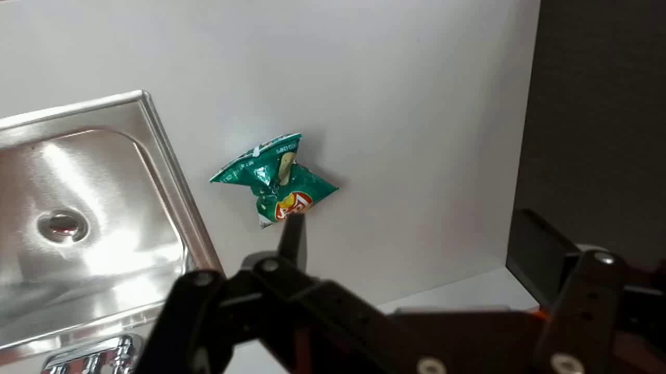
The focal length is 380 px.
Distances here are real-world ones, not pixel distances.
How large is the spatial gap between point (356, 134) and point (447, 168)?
0.569 feet

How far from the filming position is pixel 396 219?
64.0 centimetres

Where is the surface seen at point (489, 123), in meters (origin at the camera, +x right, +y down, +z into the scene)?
(0.238, -0.092, 0.590)

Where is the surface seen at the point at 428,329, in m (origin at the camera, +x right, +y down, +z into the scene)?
(0.021, 0.034, 0.088)

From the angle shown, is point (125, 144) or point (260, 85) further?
point (125, 144)

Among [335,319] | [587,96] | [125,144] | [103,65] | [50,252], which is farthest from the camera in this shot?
[50,252]

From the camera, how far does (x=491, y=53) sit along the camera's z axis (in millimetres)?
532

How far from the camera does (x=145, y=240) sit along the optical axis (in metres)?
0.650

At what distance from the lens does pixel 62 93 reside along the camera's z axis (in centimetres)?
42.6

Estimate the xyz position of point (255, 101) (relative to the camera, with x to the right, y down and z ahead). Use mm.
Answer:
(-103, -104, 483)

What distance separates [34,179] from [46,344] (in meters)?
0.269

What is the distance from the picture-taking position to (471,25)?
1.656 feet

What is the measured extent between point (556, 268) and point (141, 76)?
456 millimetres

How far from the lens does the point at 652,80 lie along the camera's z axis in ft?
1.358

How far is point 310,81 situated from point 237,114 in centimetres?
10.3

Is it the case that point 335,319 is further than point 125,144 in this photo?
No

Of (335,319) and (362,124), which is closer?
(335,319)

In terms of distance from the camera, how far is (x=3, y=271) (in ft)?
2.049

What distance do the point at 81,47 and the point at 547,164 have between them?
63.8cm

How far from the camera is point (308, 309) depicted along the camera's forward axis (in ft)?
0.294

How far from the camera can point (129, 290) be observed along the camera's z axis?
2.141 feet

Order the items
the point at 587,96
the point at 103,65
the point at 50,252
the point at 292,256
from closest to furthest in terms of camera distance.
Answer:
the point at 292,256, the point at 103,65, the point at 587,96, the point at 50,252

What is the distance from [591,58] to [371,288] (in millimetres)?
493
